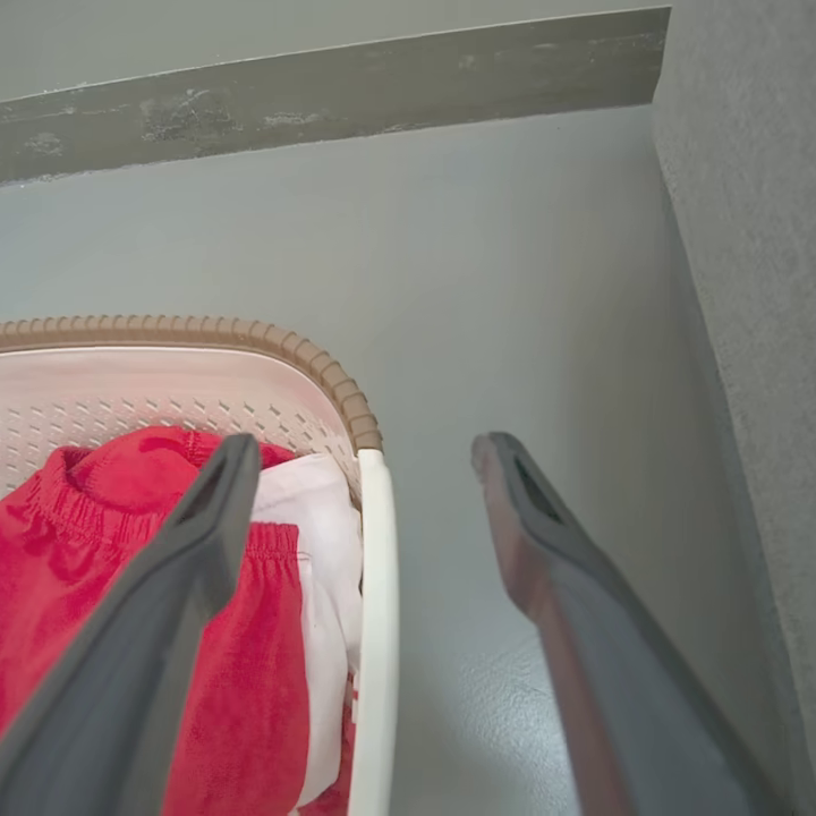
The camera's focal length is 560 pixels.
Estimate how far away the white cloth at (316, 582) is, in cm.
21.3
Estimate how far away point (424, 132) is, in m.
0.45
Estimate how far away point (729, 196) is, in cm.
19.4
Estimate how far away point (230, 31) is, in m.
0.43
